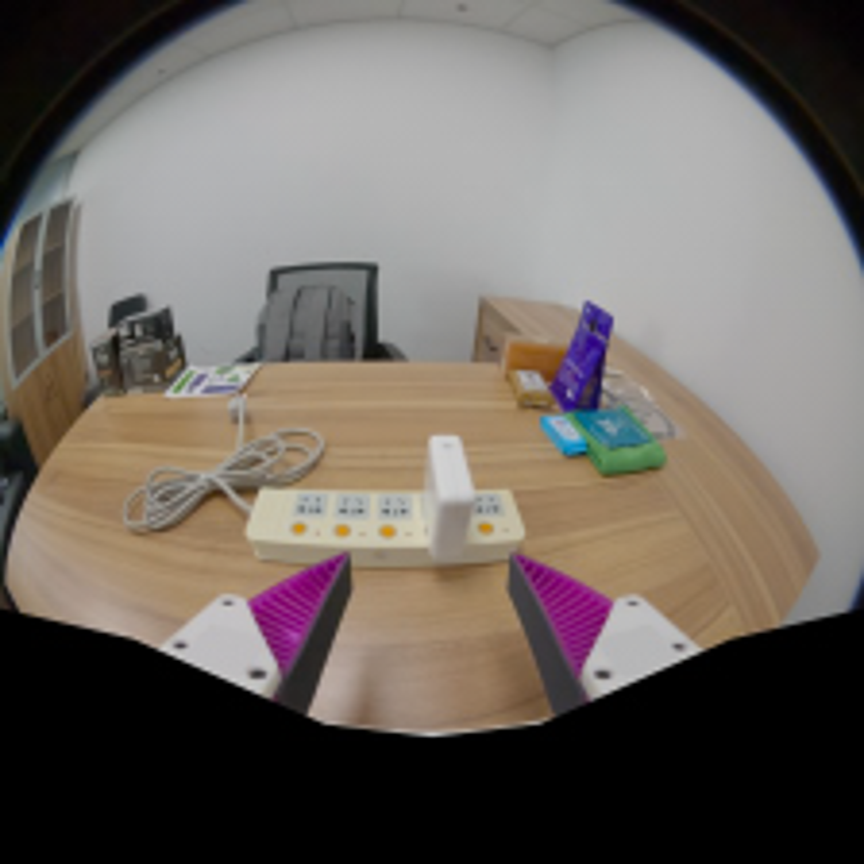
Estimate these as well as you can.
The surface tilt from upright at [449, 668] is 90°.
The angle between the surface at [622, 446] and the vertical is 81°.
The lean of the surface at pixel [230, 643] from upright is 57°.
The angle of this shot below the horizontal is 34°.
